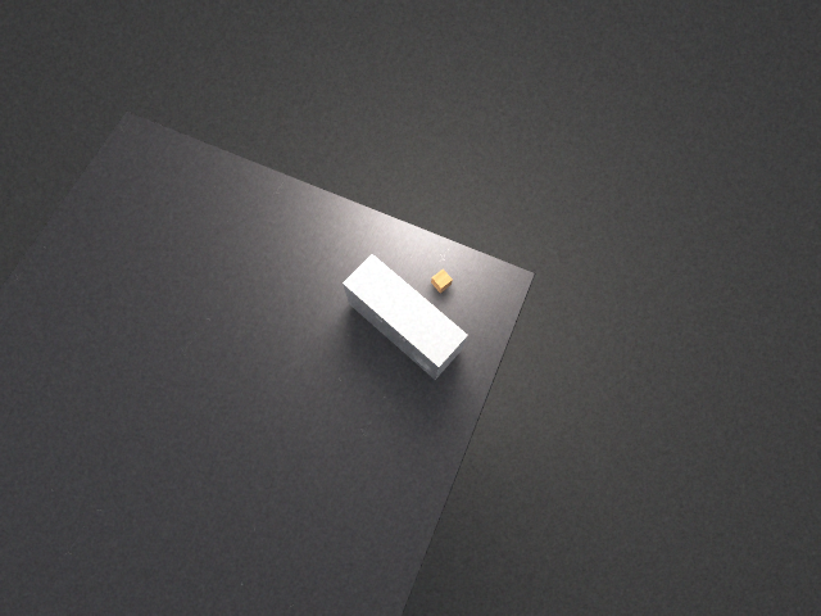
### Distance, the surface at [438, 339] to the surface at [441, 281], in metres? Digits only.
0.159

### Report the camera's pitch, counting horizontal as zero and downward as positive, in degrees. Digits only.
72

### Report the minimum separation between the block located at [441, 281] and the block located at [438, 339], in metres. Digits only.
0.059

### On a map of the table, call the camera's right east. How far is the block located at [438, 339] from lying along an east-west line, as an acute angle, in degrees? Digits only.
42

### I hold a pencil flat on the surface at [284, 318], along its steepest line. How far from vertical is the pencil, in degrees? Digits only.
90

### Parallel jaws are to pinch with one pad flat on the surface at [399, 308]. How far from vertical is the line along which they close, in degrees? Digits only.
0

